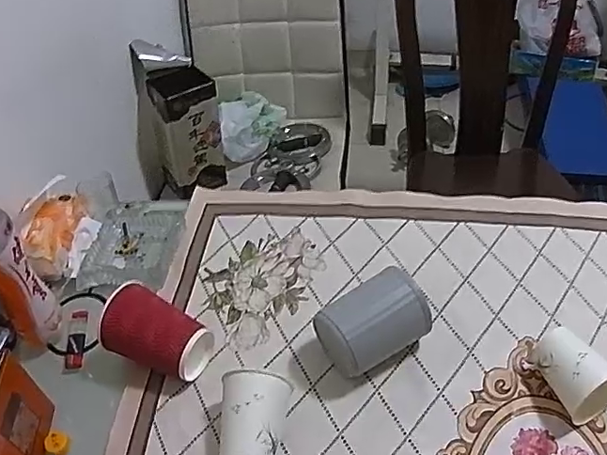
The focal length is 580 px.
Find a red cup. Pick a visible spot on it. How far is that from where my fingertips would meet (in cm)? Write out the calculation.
Where the fingertips would meet: at (329, 443), depth ≈ 13.1 cm
Red cup: at (140, 327), depth ≈ 58.7 cm
Forward = object depth - fingertip depth = 58.7 - 13.1 = 45.6 cm
Right of the fingertips ≈ -20.0 cm
Down from the fingertips ≈ 0.2 cm
Total distance = √(forward² + right² + down²) = √(45.6² + (-20.0)² + 0.2²) = 49.8 cm
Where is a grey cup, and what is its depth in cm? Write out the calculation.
Pixel: (370, 322)
Opposite edges: (353, 288), (394, 353)
Size in pixels = √((394 - 353)² + (353 - 288)²) = 77 px
Physical size ≈ 7.9 cm
Depth = focal length · physical size / size in pixels = 580 · 7.9 / 77 = 59.5 cm
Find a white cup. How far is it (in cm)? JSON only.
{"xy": [573, 369], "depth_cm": 53.7}
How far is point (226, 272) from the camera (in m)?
0.723
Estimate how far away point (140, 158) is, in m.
1.199
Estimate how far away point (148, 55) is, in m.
1.112
